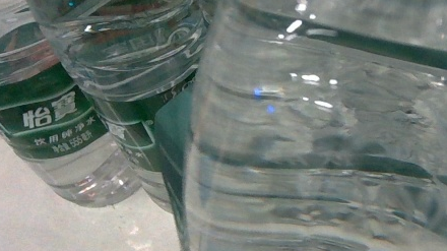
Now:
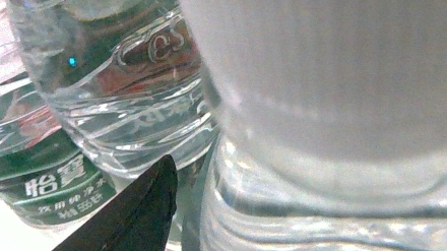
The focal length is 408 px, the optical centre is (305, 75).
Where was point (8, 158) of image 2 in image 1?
[7, 88]
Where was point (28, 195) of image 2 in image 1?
[26, 126]
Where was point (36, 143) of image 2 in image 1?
[33, 76]
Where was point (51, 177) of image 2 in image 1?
[46, 110]
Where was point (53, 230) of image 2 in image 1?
[47, 163]
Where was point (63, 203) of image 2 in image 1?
[56, 137]
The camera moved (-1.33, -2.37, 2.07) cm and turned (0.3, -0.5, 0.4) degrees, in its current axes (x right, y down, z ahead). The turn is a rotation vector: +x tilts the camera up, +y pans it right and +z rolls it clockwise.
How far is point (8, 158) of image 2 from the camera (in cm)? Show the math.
Match in image 1: (7, 88)
Lens distortion: small
Corrected for the turn = (7, 88) rotated by (-0.3, 0.5, -0.4) degrees = (12, 92)
Shift in y = 92 - 158 = -66 px
Pixels from centre = 92 - 75 = 17 px
Depth = (focal length * move down - pixels from centre * move ahead) / shift = (408 * (-2.37) - 17 * 2.07) / (-66) = (-966.96 - 35.19) / (-66) = -1002.15 / (-66) = 15.2 cm
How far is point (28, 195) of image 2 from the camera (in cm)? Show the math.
Match in image 1: (26, 126)
Lens distortion: small
Corrected for the turn = (26, 126) rotated by (-0.3, 0.5, -0.4) degrees = (31, 130)
Shift in y = 130 - 195 = -65 px
Pixels from centre = 130 - 75 = 55 px
Depth = (focal length * move down - pixels from centre * move ahead) / shift = (408 * (-2.37) - 55 * 2.07) / (-65) = (-966.96 - 113.85) / (-65) = -1080.81 / (-65) = 16.6 cm
